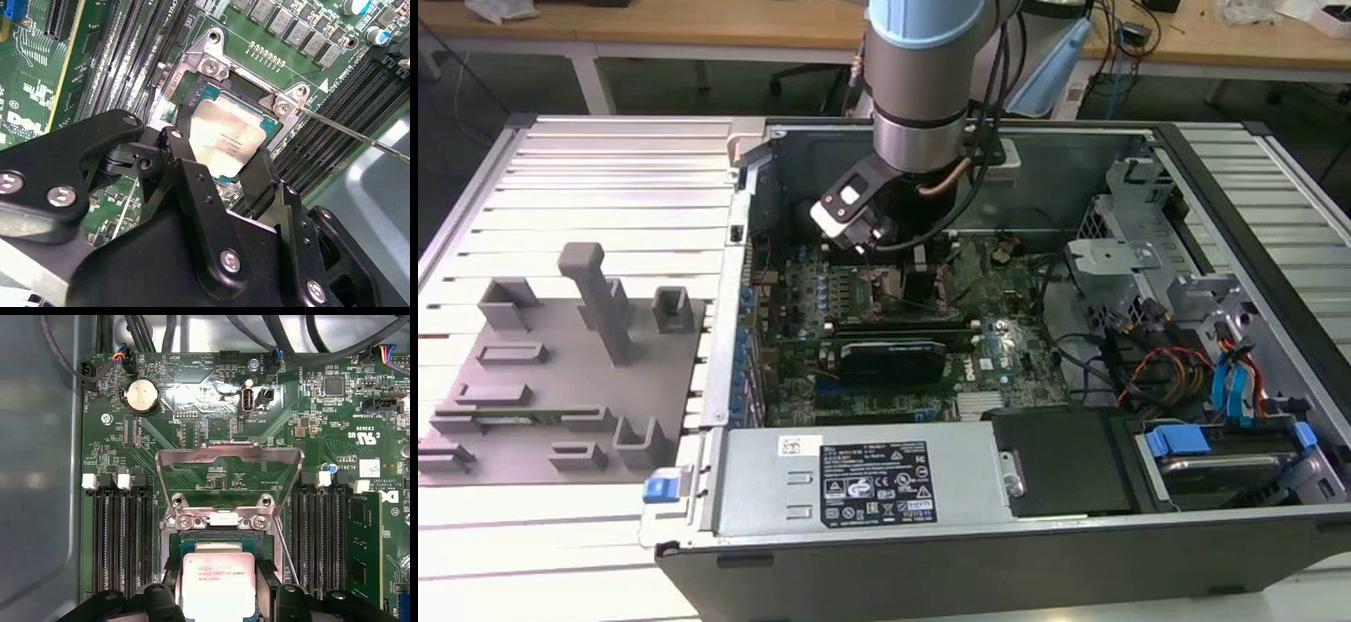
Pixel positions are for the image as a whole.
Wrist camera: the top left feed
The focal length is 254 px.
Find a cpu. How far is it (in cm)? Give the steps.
Location: (225, 137)
Endpoints: (191, 116), (253, 154)
Apparent span = √((253 − 191)² + (154 − 116)²) = 73 px
Physical span ≈ 4.3 cm
Depth = focal length × physical span / apparent span = 254 × 4.3 / 73 = 15.0 cm
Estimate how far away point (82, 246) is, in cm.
6.1
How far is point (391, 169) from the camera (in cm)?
15.0
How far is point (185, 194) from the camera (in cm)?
7.9
